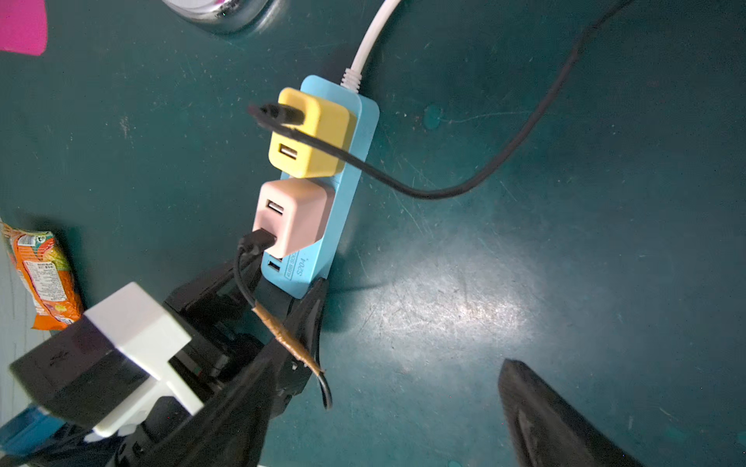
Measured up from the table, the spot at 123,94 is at 0.0 cm.
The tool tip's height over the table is 12.6 cm.
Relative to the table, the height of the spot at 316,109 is 7.2 cm.
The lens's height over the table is 20.3 cm.
